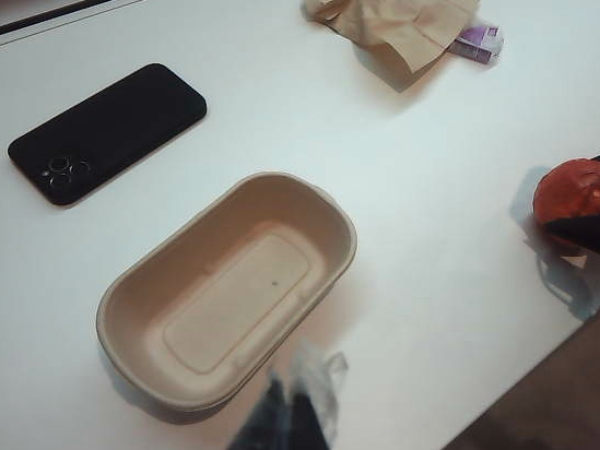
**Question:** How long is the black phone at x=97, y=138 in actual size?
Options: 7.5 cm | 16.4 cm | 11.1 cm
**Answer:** 16.4 cm

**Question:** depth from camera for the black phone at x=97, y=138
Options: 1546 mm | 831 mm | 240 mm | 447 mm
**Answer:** 447 mm

